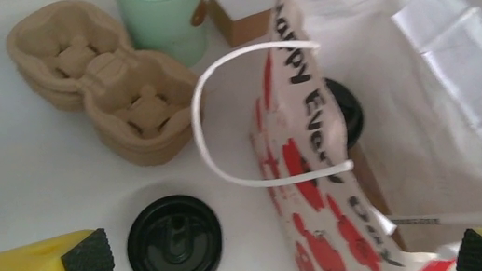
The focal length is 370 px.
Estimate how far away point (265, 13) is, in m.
0.514
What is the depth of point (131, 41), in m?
0.460
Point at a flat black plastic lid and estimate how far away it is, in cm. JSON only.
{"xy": [174, 243], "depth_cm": 36.3}
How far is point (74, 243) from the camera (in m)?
0.082
